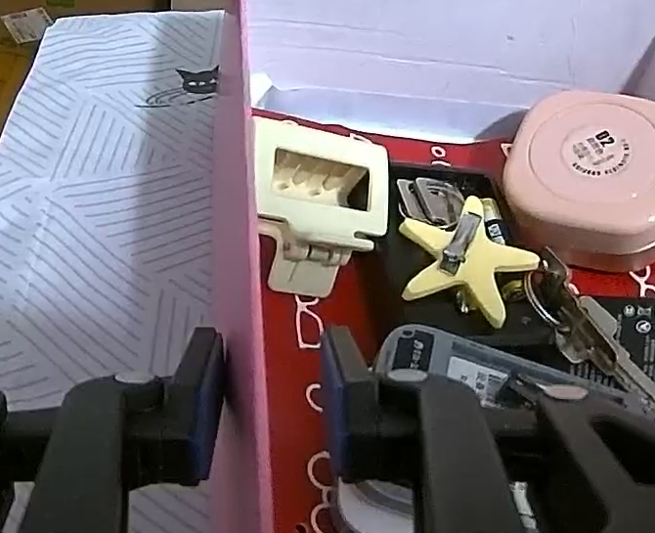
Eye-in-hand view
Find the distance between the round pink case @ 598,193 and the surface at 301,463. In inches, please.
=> 6.2 inches.
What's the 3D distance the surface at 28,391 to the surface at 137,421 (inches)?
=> 6.1 inches.
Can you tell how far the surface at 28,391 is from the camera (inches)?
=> 9.0 inches.
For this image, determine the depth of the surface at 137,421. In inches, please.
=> 3.8 inches.
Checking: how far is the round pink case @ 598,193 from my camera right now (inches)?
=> 11.0 inches.
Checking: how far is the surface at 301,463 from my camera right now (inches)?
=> 8.7 inches.
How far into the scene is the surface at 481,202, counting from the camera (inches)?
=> 11.6 inches.
